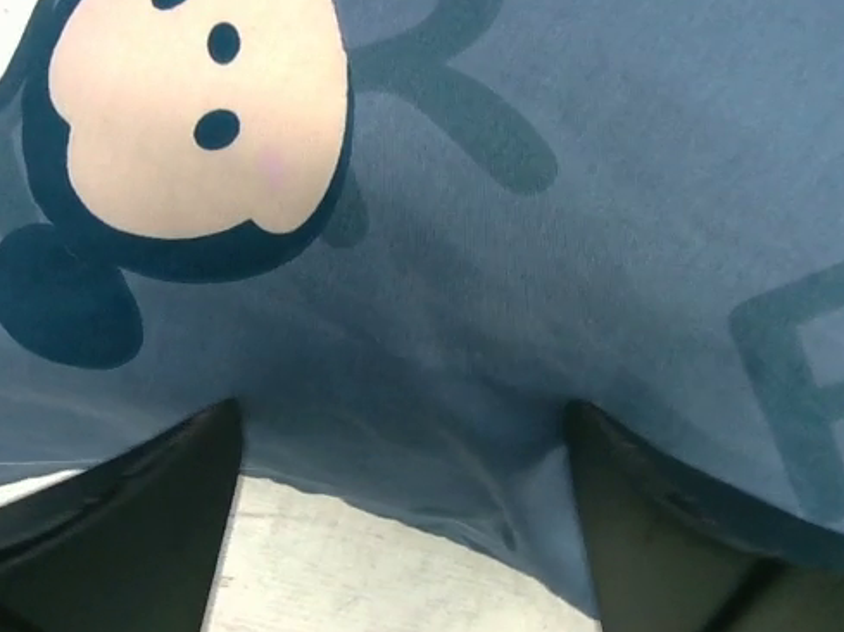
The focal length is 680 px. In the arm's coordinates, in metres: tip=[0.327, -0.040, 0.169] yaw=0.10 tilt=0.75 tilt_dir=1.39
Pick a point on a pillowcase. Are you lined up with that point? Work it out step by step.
Pillowcase: pixel (623, 175)
Spot straight below the gripper: (406, 412)
Error right in the picture ~ 0.042 m
Error up in the picture ~ 0.051 m
Picture right, in the arm's axes = (cos(yaw), sin(yaw)) = (cos(0.10), sin(0.10)) = (0.995, 0.100)
Picture up, in the arm's axes = (-sin(yaw), cos(yaw)) = (-0.100, 0.995)
Move = error right * picture right + error up * picture up = 0.042 * (0.995, 0.100) + 0.051 * (-0.100, 0.995) = (0.037, 0.055) m
Goal = tip + move = (0.327, -0.040) + (0.037, 0.055) = (0.364, 0.015) m
Length of the move = sqrt(0.037**2 + 0.055**2) = 0.066 m
Lined up (within 0.02 m)? 0.066 >= 0.02, so no
